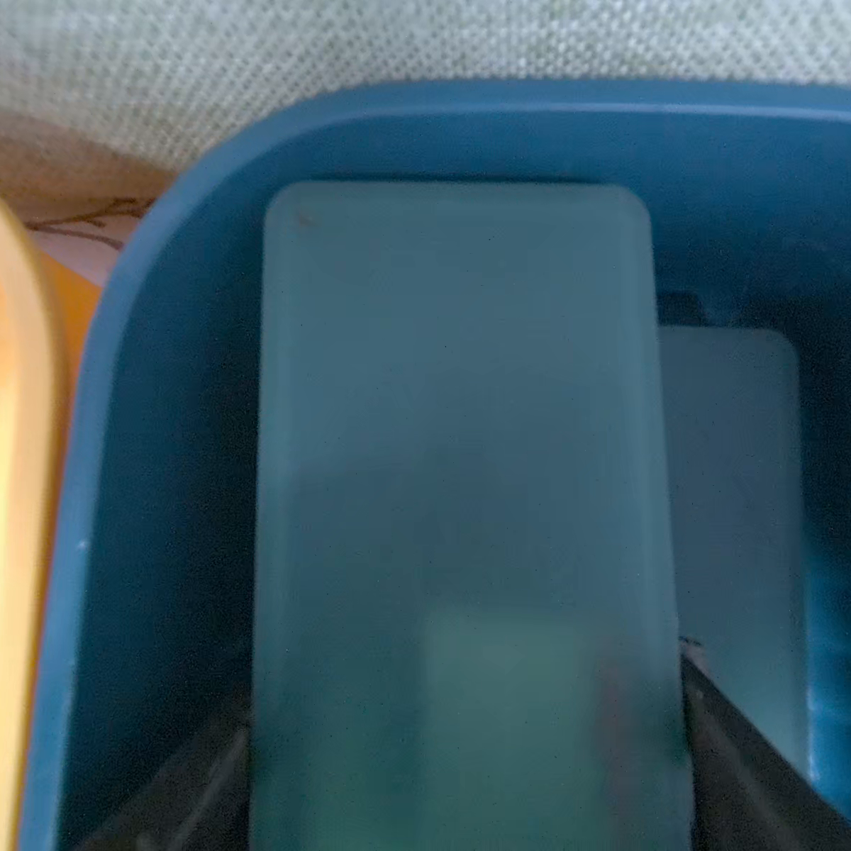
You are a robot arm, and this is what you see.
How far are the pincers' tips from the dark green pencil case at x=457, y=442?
5 centimeters
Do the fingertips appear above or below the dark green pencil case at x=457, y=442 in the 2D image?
below
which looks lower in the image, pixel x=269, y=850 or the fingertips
pixel x=269, y=850
